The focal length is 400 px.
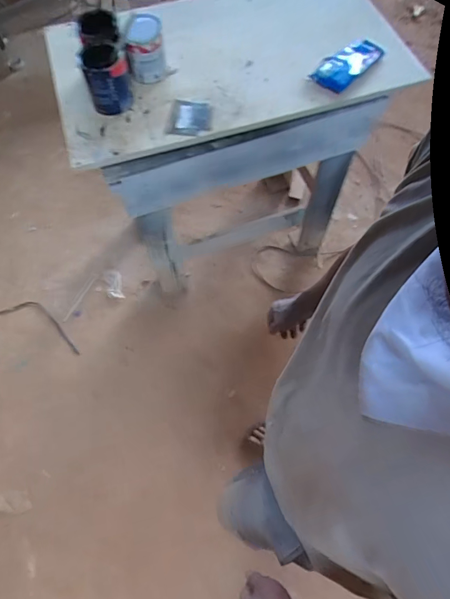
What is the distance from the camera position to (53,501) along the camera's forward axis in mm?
1333

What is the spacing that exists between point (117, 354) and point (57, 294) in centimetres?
37.7

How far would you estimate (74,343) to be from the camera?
1533 millimetres

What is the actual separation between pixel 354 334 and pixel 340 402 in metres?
0.059

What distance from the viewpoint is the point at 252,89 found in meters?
1.050

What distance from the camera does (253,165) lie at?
1.096 m

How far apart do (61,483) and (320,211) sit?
1310 mm

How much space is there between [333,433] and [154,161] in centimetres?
83.7

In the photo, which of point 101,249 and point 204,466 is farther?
point 101,249

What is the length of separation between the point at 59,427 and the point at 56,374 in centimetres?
19.1

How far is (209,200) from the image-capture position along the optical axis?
66.15 inches

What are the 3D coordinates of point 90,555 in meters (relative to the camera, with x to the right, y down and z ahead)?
(-0.434, 0.826, 1.277)

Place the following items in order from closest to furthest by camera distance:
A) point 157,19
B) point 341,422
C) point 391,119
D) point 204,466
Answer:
point 341,422
point 157,19
point 204,466
point 391,119

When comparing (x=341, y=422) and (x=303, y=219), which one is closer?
(x=341, y=422)

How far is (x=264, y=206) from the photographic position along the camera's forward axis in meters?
1.805

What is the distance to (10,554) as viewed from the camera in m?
1.273

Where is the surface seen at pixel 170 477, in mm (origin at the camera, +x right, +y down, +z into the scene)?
(-187, 613, 1365)

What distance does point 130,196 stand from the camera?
1.033 meters

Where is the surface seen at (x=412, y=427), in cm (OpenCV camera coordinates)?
(11.2, 7.6, 23.6)

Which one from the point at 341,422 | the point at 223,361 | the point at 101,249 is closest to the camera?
the point at 341,422

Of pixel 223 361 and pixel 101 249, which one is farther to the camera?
pixel 101 249

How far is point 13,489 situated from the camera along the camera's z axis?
1332 mm

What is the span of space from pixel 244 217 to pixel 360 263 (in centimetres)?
148.1
